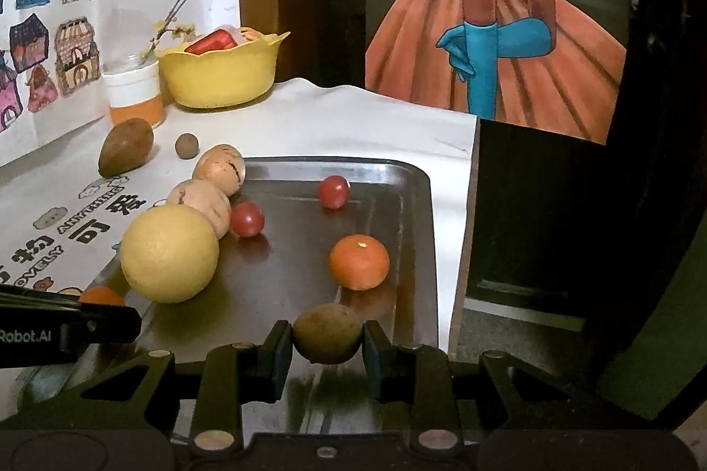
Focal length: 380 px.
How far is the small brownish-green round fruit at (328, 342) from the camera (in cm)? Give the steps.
Real size ≈ 2.3 cm
Edges: (328, 303), (328, 365)
Size in the image = 365 - 303 = 62 px
Distance from the camera = focal length × real size / size in the image = 380 × 2.3 / 62 = 14.1 cm
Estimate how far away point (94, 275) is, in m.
0.237
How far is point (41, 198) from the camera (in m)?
0.335
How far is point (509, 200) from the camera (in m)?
0.882
